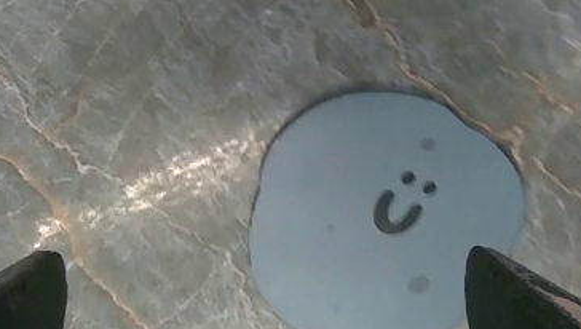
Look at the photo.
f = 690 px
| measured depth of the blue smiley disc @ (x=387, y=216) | 0.21 m |
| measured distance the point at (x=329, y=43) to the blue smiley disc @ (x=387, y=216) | 0.06 m |
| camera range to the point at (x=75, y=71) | 0.18 m |
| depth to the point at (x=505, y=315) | 0.12 m |
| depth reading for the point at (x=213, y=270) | 0.21 m |
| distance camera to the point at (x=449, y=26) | 0.19 m |
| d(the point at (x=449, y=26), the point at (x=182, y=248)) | 0.10 m |
